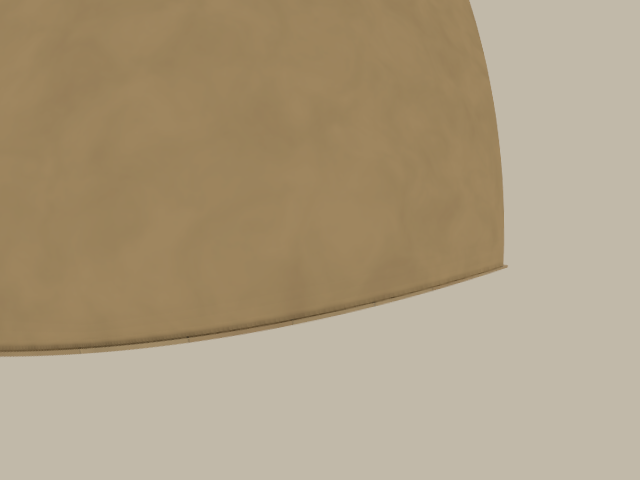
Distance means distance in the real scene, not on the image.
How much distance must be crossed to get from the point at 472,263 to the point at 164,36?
2.229m

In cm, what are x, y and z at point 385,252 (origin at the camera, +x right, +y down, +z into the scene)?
(33.6, 6.4, 152.6)

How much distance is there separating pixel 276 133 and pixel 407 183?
77.3 cm

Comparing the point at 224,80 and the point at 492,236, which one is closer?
the point at 224,80

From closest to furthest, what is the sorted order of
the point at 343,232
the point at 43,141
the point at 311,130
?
the point at 43,141
the point at 311,130
the point at 343,232

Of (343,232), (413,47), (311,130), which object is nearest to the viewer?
(311,130)

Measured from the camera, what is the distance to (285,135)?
1.229 metres

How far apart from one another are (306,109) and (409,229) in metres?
0.832

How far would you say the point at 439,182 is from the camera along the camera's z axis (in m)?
1.723

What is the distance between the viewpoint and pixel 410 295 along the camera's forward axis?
1610 mm

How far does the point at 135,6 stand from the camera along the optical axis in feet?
2.763

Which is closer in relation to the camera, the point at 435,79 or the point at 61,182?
the point at 61,182

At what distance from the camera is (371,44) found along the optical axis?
4.716ft

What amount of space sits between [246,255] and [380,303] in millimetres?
733

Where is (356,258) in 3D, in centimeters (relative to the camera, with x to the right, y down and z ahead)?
(17.4, 8.8, 143.7)

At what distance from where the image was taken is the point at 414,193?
5.299ft

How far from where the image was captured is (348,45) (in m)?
1.364

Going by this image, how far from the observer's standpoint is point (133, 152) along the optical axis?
36.77 inches

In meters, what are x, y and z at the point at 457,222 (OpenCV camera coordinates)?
(0.895, -0.114, 1.830)

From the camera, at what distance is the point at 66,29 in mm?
707

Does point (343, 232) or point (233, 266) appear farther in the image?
point (343, 232)

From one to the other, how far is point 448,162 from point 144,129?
5.536ft

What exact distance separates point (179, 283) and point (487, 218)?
6.768 ft
